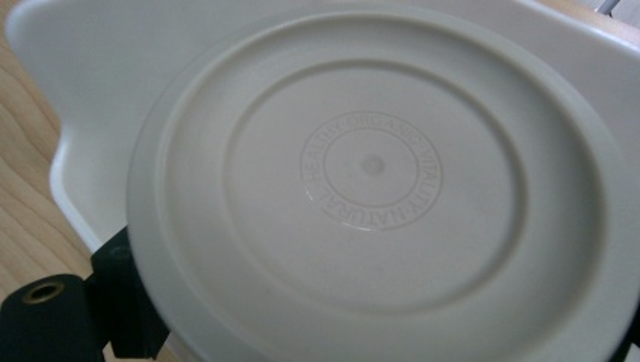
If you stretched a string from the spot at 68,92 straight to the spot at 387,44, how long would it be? 4.0 inches
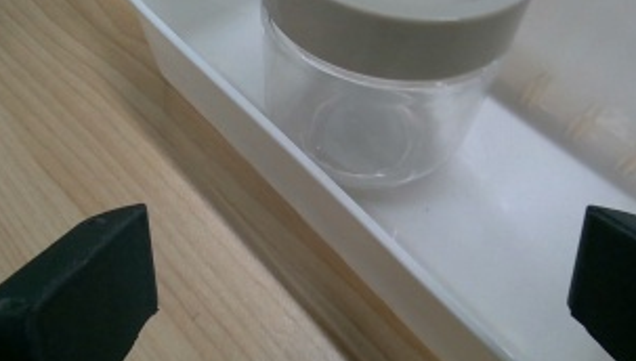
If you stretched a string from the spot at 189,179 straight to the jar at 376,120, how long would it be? 3.4 inches
